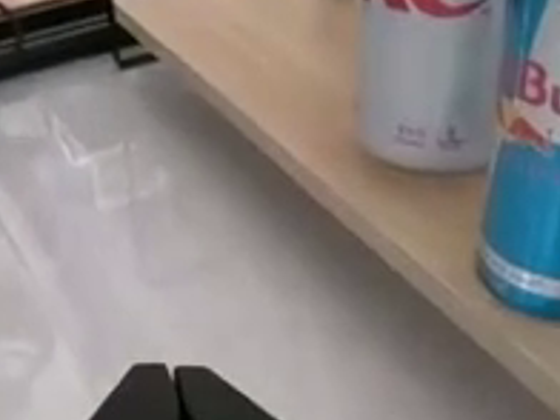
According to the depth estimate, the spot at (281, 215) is 17.5 inches from the camera.
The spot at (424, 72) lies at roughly 13.8 inches from the camera.
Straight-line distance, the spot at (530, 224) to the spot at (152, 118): 10.9 inches.
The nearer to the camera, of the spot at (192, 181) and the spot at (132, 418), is the spot at (132, 418).
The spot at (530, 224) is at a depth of 11.5 inches.
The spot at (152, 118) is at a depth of 20.6 inches.
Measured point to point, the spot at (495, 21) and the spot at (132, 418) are 11.0 inches apart.
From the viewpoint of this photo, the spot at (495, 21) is 13.3 inches away.
